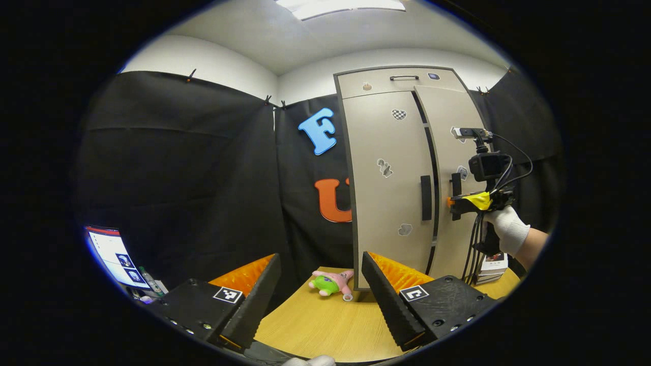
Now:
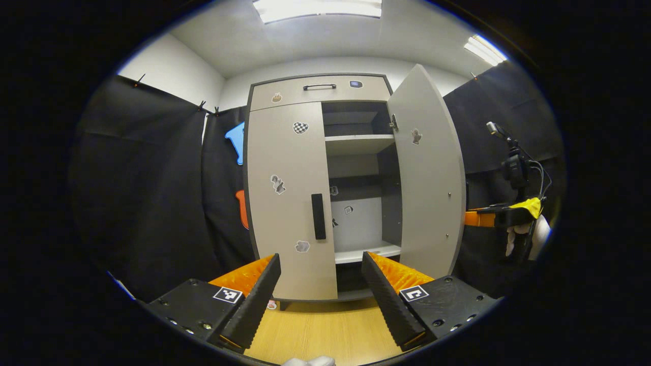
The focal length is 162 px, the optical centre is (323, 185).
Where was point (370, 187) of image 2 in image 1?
hidden
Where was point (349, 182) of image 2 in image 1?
hidden
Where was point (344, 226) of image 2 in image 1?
hidden
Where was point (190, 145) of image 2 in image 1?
[263, 137]
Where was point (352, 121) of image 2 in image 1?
hidden
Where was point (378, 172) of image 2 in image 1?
hidden
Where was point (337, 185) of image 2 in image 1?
hidden
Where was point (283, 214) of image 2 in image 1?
[387, 198]
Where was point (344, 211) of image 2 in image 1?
hidden
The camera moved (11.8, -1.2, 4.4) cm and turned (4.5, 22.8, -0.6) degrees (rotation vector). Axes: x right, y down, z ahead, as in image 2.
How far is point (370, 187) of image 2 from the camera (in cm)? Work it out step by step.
Match in image 1: hidden, so can't triangulate
Estimated depth ≈ 75.8 cm
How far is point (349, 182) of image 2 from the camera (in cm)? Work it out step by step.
Match in image 1: hidden, so can't triangulate
Estimated depth ≈ 76.1 cm
